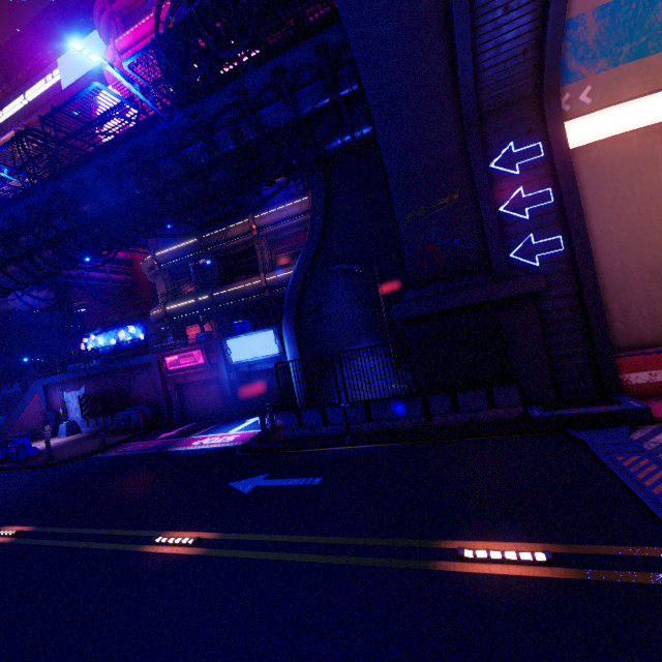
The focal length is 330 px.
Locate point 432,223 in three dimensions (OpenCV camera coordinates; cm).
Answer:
(339, -356, 1101)

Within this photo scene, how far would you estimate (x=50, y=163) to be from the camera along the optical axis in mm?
11039

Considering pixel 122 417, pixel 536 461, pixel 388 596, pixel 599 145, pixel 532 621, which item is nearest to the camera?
pixel 532 621

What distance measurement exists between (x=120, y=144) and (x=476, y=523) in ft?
54.8

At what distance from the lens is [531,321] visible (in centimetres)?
977

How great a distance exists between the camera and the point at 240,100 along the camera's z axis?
11.2m

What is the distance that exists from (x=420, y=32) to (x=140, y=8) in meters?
34.4

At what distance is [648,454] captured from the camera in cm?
648

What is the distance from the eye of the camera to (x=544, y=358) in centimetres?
970

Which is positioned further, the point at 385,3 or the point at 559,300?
the point at 559,300

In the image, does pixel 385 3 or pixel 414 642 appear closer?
pixel 414 642

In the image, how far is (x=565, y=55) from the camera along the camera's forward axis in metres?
9.16

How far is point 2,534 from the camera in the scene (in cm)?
909

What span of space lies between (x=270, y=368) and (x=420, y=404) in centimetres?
1151

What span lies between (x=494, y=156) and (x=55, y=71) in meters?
56.7

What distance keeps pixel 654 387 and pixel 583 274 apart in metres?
3.68

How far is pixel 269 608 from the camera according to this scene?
4.62m

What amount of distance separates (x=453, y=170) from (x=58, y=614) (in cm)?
1396

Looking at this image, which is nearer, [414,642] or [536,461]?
[414,642]

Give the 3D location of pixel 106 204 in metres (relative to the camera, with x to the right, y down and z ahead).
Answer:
(-9.63, -5.42, 14.16)

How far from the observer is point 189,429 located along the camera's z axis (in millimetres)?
18719

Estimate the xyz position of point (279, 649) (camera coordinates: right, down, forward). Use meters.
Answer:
(-0.61, 3.81, 3.97)

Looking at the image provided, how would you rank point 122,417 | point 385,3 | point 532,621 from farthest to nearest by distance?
1. point 122,417
2. point 385,3
3. point 532,621
